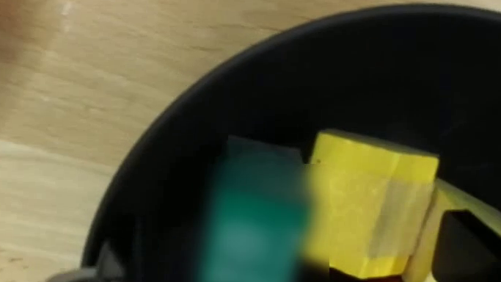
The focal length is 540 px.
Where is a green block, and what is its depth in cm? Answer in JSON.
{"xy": [258, 208], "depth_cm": 15.2}
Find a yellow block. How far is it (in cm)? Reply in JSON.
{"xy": [372, 175], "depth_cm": 15.6}
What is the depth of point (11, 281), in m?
0.21
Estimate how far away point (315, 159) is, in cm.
16.2
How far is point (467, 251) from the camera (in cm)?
14.5
